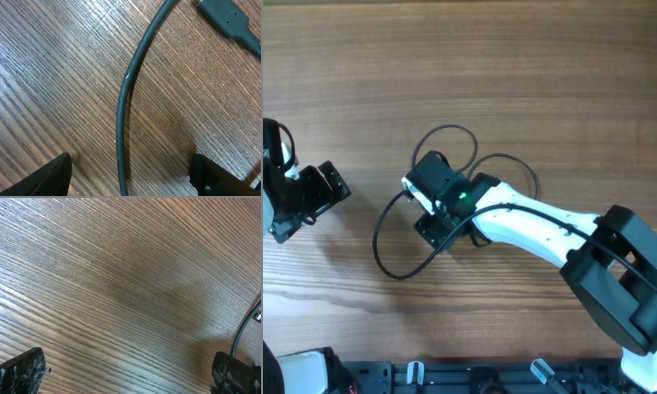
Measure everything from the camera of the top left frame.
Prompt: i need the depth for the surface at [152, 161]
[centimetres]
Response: Approximately 9.9 cm.

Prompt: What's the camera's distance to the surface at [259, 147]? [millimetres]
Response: Looks like 95 mm.

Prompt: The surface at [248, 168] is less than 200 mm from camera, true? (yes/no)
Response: Yes.

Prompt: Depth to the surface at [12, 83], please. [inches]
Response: It's about 3.8 in away.

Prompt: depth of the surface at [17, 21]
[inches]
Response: The depth is 3.7 in.

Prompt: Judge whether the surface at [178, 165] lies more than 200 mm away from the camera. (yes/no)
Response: No.

